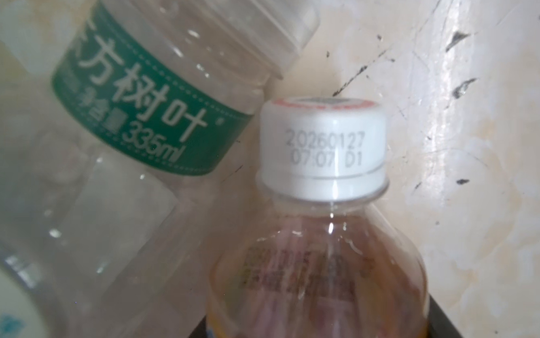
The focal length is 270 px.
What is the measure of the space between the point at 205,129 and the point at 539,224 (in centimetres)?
11.7

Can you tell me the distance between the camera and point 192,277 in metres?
0.127

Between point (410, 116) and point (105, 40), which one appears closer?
point (105, 40)

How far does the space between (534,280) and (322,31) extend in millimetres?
120

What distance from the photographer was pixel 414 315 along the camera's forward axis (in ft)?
0.207

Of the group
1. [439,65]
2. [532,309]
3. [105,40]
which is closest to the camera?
[105,40]

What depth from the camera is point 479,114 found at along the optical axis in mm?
78

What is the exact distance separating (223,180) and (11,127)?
8.1cm

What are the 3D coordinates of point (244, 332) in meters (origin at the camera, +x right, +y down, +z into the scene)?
(-0.005, 0.032, 0.063)

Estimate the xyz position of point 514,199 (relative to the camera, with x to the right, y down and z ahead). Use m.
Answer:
(0.088, 0.011, 0.084)

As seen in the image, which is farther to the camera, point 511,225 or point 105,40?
point 511,225

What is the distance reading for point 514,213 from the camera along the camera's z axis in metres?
0.086

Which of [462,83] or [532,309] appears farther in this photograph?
[532,309]

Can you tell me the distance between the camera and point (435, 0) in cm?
7.1

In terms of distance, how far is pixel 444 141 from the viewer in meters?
0.084

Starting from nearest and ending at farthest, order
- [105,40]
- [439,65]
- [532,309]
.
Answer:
[105,40] < [439,65] < [532,309]

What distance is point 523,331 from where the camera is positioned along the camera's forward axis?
0.101 metres

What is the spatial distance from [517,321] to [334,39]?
0.128 m

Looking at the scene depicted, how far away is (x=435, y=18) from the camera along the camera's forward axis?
0.072m

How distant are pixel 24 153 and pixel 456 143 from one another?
160 millimetres

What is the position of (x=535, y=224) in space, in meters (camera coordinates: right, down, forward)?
(0.097, 0.020, 0.086)

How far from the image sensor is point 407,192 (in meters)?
0.092

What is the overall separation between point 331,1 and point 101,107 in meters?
0.066
